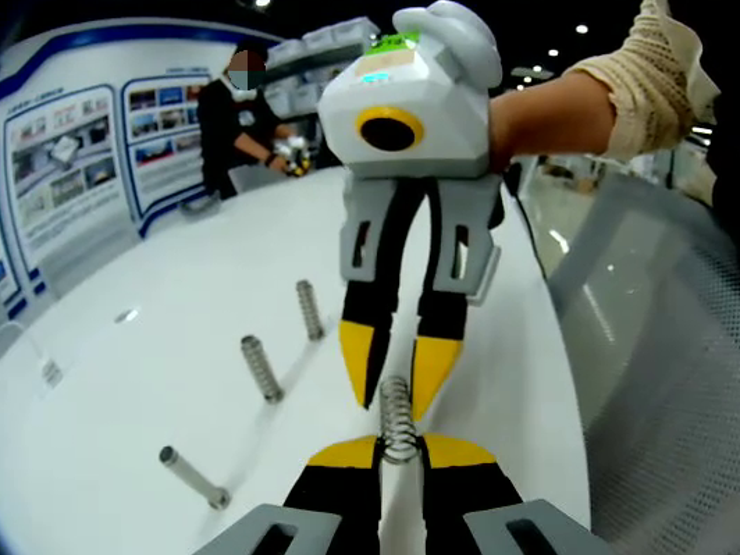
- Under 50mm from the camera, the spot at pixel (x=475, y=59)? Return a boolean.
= False
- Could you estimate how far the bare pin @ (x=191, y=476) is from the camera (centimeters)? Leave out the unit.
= 10.9
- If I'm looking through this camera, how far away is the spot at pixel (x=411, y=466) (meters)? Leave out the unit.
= 0.147
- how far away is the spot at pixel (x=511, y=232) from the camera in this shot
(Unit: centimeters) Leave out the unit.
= 46.3
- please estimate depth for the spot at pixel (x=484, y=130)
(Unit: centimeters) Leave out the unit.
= 10.7
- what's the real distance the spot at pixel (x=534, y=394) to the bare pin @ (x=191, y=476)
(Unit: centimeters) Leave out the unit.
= 22.8
